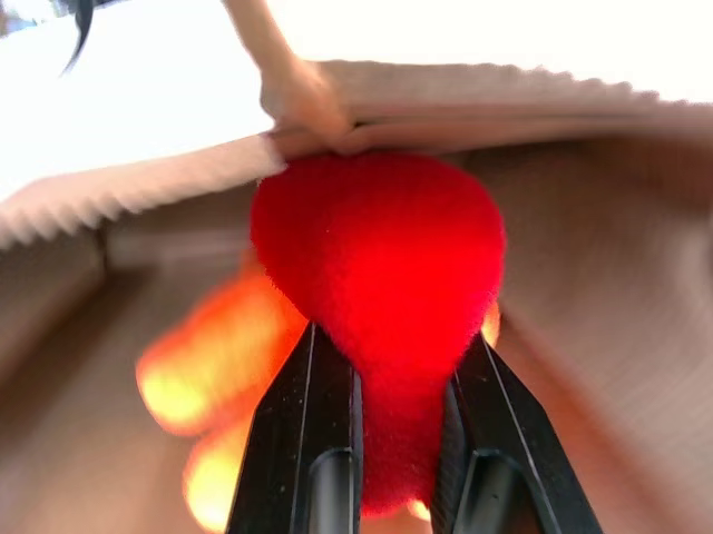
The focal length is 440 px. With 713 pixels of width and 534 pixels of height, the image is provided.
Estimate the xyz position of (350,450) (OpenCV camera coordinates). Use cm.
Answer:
(0.0, 2.5, 6.0)

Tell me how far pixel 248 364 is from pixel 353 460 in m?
0.051

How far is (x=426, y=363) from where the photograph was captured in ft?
0.220

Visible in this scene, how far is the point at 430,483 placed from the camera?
0.237 ft

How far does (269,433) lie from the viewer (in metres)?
0.058

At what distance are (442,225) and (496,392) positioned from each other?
2.8 centimetres

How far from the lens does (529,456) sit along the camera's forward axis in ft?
0.207

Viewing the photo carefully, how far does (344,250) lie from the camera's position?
0.244 feet

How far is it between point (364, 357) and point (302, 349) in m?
0.010

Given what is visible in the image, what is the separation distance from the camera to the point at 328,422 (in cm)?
6.2

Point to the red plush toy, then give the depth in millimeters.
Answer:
(379, 279), 71 millimeters

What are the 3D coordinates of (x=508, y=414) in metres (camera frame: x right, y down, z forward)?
(0.023, 0.022, 0.063)

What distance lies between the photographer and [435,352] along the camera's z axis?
0.223 ft

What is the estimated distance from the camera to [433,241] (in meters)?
0.072
